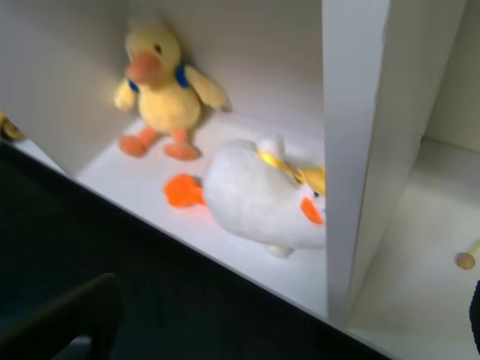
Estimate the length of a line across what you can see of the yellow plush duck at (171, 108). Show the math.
True size ≈ 11.7 cm
Edges: (169, 155), (176, 36)
Apparent size = sqrt((176 - 169)^2 + (155 - 36)^2) = 119 px
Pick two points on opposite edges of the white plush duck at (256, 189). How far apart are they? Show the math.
True size ≈ 7.9 cm
Edges: (235, 234), (280, 141)
Apparent size = sqrt((280 - 235)^2 + (234 - 141)^2) = 103 px
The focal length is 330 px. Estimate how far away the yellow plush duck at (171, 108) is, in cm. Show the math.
Distance = focal length * true size / apparent size = 330 * 11.7 / 119 = 32.4 cm
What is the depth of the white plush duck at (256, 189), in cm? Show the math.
Distance = focal length * true size / apparent size = 330 * 7.9 / 103 = 25.3 cm
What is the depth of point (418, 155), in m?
0.315
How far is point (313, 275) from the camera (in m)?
0.257
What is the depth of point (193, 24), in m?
0.313
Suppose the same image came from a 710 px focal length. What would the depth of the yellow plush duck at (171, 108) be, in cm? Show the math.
Distance = focal length * true size / apparent size = 710 * 11.7 / 119 = 69.8 cm
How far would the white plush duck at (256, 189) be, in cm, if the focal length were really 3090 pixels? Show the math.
Distance = focal length * true size / apparent size = 3090 * 7.9 / 103 = 237.0 cm
